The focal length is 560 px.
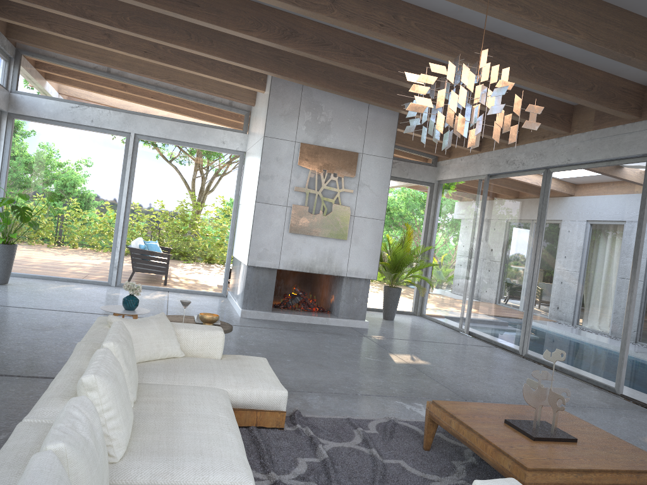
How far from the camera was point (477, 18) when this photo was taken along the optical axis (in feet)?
18.3

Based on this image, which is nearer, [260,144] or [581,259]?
[581,259]

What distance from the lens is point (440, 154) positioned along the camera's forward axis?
1065 cm

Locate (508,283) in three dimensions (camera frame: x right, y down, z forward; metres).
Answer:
(2.87, 0.63, 8.66)

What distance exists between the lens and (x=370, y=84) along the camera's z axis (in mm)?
7943

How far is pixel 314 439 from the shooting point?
12.0 ft

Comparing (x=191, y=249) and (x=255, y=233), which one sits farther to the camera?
(x=191, y=249)

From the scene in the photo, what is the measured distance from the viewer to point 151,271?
9.95 metres

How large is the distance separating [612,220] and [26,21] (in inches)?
321

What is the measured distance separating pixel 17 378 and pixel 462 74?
12.4ft

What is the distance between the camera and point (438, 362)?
6.83 metres

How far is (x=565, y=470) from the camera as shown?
9.30 ft

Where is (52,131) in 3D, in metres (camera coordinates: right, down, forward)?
(-4.55, -1.88, 9.42)

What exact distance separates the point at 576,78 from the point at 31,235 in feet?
27.9

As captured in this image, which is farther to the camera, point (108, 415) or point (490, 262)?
point (490, 262)

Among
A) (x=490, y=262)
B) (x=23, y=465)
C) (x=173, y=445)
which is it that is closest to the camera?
(x=23, y=465)

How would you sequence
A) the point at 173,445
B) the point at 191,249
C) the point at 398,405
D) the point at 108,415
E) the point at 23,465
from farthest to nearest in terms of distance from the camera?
the point at 191,249 → the point at 398,405 → the point at 173,445 → the point at 108,415 → the point at 23,465

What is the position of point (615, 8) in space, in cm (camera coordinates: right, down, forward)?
(249, -200, 479)

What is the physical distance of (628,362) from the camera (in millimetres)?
9181

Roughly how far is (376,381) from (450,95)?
323 cm

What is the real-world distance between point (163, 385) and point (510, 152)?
7.00m

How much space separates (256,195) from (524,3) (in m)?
4.66

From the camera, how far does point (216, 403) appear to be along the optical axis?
3.24 m
